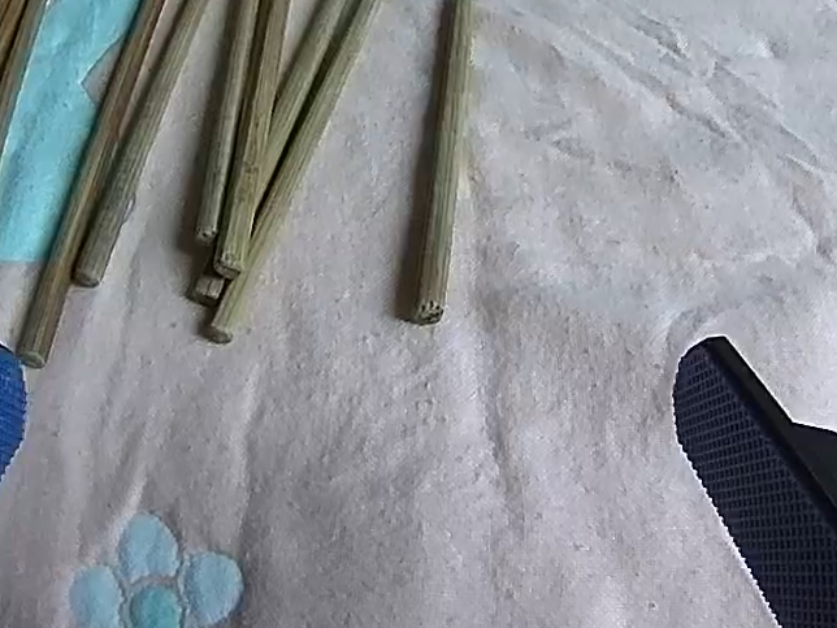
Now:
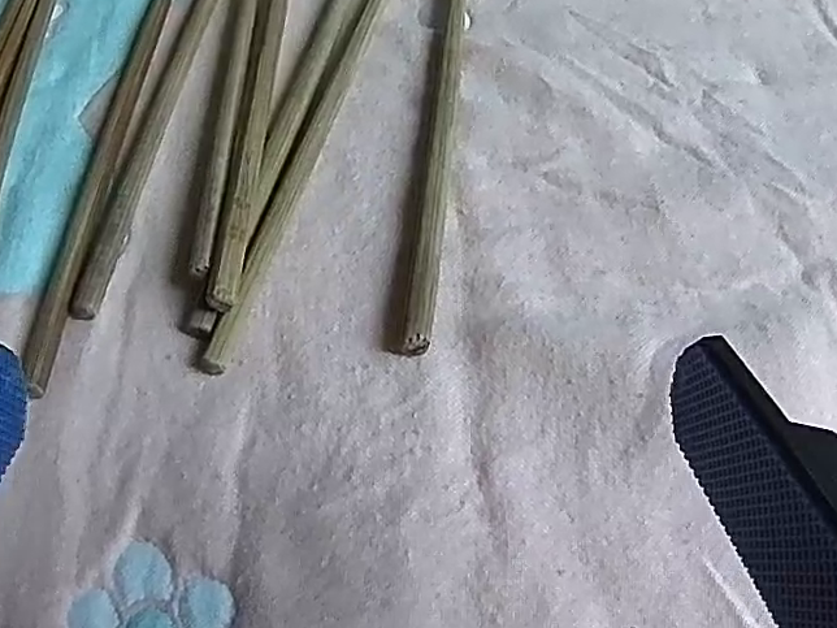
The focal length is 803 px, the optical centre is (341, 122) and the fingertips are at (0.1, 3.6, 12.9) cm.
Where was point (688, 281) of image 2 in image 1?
[702, 252]
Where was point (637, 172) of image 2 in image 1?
[649, 142]
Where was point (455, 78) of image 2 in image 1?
[465, 45]
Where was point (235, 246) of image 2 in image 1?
[243, 212]
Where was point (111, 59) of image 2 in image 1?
[114, 25]
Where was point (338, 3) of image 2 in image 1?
out of view
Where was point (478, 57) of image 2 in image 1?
[488, 25]
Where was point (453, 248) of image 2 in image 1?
[465, 216]
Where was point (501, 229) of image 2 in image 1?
[513, 197]
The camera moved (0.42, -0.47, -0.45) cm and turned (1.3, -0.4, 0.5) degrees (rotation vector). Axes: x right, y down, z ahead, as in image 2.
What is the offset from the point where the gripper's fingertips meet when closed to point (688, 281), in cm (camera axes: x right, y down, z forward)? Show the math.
Match in image 1: (702, 252)
Lens distortion: too large to triangulate
Depth by eye ≈ 20.1 cm
Right of the camera ≈ 9.4 cm
Down from the camera ≈ 4.3 cm
Offset = (right, down, depth) - fingertips = (9.4, 4.3, 20.1) - (0.1, 3.6, 12.9) = (9.3, 0.7, 7.2) cm
Would the fingertips close on that exact spot? no
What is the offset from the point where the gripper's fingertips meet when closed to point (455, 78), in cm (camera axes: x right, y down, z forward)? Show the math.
Match in image 1: (465, 45)
Lens distortion: small
Corrected for the turn = (465, 45) rotated by (-1.3, 0.4, -0.5) degrees = (470, 62)
Shift in y = 62 - 78 = -16 px
Pixels from centre = 62 - 122 = -60 px
Depth = (focal length · move down - pixels from centre · move ahead) / shift = (803 · (-0.47) - (-60) · (-0.45)) / (-16) = (-377.41 - 27) / (-16) = -404.41 / (-16) = 25.3 cm
Right of the camera = (x - centre x) · depth / focal length = (455 - 341) · 25.3 / 803 = 3.6 cm
Down from the camera = (y - centre y) · depth / focal length = (78 - 122) · 25.3 / 803 = -1.4 cm
Offset = (right, down, depth) - fingertips = (3.6, -1.4, 25.3) - (0.1, 3.6, 12.9) = (3.5, -5.0, 12.4) cm
Would the fingertips close on that exact spot? no
